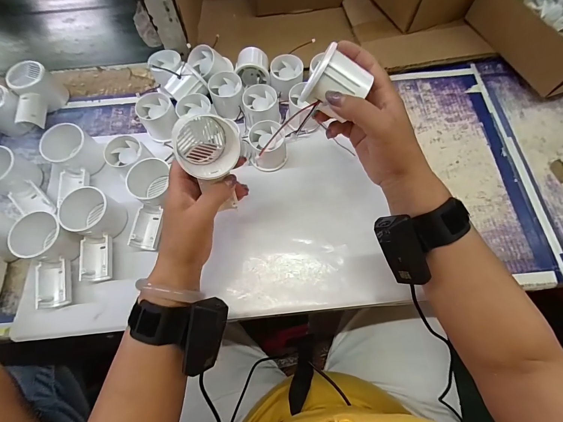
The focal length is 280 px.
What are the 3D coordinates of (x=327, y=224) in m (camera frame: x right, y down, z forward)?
(0.064, 0.019, 0.384)

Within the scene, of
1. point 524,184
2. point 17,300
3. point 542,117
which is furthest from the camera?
point 542,117

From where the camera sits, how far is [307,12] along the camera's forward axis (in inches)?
21.86

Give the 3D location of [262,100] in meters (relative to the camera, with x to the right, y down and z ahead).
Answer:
(-0.029, -0.167, 0.418)

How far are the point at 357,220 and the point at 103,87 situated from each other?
0.485m

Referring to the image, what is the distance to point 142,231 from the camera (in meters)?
0.372

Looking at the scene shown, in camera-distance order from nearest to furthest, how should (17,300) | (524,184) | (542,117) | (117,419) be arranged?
(117,419) < (17,300) < (524,184) < (542,117)

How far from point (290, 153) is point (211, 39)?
27.5cm

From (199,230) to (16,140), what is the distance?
1.354 ft

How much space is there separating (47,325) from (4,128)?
0.313 meters

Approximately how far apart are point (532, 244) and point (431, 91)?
0.895 feet

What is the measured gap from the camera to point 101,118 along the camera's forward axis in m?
0.460

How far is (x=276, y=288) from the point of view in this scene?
14.01 inches

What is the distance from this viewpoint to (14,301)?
0.357m

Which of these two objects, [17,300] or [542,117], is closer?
[17,300]

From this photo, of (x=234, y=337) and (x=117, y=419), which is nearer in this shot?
(x=117, y=419)

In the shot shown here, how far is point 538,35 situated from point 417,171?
346mm

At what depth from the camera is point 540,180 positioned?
39.9 centimetres

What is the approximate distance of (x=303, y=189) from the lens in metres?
0.389

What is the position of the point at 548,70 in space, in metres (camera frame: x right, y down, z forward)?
(0.384, -0.203, 0.400)

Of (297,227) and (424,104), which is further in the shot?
(424,104)

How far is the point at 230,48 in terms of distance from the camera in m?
0.493

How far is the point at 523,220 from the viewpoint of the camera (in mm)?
379
